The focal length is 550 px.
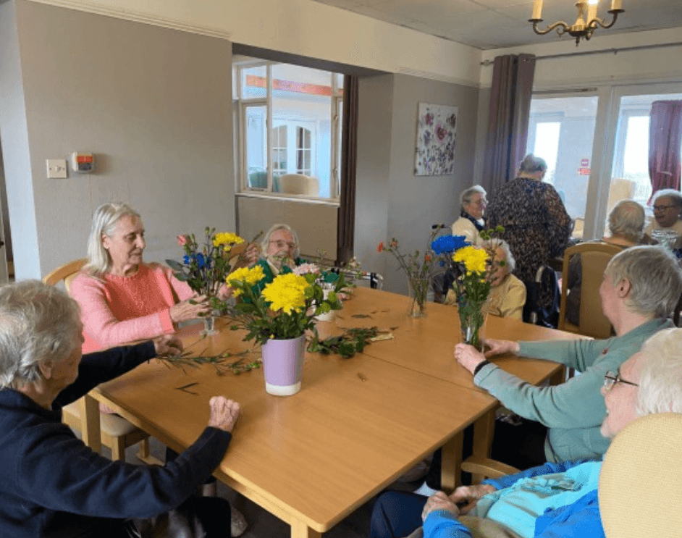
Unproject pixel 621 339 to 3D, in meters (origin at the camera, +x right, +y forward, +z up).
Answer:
(0.82, 1.61, -0.21)

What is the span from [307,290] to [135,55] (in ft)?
7.93

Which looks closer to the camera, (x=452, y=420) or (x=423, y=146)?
(x=452, y=420)

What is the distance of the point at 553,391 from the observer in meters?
1.50

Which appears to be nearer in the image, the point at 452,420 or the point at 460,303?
the point at 452,420

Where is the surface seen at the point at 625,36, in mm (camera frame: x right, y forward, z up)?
(2568, 4977, 2100)

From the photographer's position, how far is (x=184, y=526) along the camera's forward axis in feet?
4.64

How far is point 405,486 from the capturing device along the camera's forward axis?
7.59 feet

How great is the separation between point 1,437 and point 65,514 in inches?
8.2

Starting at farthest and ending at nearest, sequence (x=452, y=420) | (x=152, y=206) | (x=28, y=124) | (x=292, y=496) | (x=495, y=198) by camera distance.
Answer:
(x=495, y=198) → (x=152, y=206) → (x=28, y=124) → (x=452, y=420) → (x=292, y=496)

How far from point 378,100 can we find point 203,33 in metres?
2.04

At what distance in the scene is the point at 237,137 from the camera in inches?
291

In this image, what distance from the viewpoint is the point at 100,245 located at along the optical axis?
215 centimetres

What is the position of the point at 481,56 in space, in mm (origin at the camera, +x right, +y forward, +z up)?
(1502, 5875, 2263)

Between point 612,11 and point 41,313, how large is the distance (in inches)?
119

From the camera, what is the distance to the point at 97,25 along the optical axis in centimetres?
298

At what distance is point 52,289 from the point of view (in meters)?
1.19

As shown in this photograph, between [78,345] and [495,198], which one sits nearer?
[78,345]

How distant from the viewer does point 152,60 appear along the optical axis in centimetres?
324

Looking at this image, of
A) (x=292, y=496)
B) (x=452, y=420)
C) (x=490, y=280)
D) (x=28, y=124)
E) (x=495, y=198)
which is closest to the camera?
(x=292, y=496)

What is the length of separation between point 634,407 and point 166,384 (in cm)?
124

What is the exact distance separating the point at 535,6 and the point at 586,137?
2981 millimetres

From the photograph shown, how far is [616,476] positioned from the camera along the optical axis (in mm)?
744
